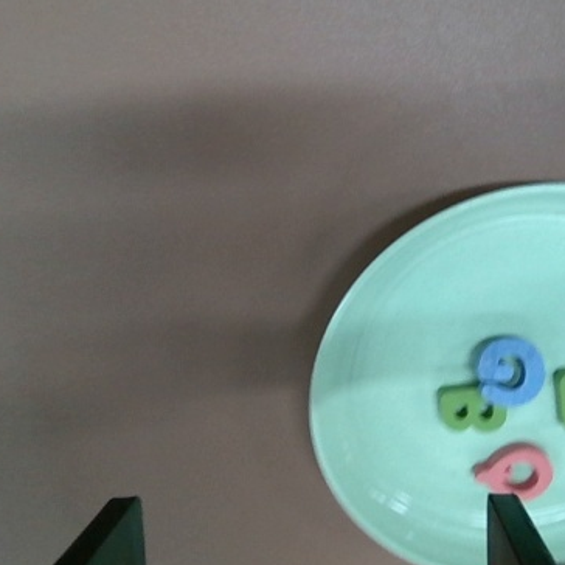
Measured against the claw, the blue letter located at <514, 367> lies right.
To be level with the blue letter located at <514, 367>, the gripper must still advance 0.116 metres.
